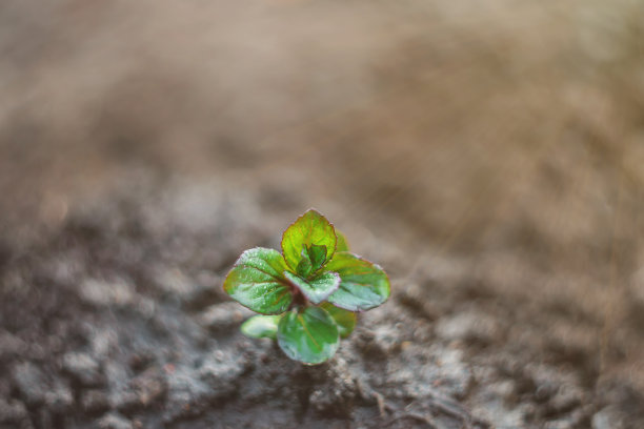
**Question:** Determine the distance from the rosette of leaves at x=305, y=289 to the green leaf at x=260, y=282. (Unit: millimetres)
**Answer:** About 15 mm, straight-line.

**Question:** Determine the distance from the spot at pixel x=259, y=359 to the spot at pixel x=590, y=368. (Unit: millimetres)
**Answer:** About 99 mm, straight-line.

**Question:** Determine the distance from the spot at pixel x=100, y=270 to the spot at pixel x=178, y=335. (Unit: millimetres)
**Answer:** About 38 mm, straight-line.

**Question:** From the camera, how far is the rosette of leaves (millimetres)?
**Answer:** The rosette of leaves sits about 177 mm away.

